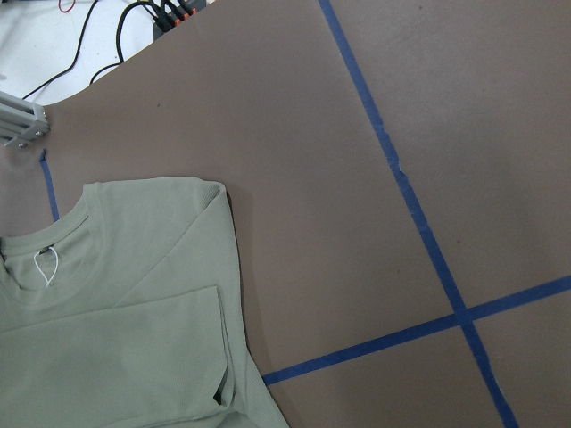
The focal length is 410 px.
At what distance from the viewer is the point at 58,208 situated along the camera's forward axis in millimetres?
517

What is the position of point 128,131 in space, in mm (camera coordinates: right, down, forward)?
(-187, -96, 489)

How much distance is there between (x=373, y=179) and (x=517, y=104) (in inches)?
5.14

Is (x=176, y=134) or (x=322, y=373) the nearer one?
(x=322, y=373)

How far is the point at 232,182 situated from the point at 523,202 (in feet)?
0.871

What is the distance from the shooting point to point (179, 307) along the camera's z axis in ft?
1.408

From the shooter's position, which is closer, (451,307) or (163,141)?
(451,307)

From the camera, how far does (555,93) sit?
328mm

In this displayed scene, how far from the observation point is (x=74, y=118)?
52.4 cm

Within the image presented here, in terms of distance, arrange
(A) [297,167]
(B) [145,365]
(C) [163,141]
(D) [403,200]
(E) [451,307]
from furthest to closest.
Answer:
1. (C) [163,141]
2. (B) [145,365]
3. (A) [297,167]
4. (D) [403,200]
5. (E) [451,307]

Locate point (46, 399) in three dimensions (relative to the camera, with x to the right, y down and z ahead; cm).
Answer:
(-28.2, 22.1, 48.3)

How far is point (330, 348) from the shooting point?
369 millimetres

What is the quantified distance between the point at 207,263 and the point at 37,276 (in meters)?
0.251

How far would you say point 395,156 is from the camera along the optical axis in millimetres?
369

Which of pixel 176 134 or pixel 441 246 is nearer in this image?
pixel 441 246

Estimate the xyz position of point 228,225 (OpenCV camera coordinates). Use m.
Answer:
(-0.057, 0.012, 0.410)

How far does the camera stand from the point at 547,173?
12.72 inches

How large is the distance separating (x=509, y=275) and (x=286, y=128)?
238 mm

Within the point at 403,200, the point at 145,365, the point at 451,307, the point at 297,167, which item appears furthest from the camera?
the point at 145,365

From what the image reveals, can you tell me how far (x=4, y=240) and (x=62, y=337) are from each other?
16.7cm

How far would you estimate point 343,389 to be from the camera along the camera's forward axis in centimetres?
36.1

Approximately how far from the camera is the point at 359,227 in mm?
373

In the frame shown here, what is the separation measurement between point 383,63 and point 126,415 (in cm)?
44.4
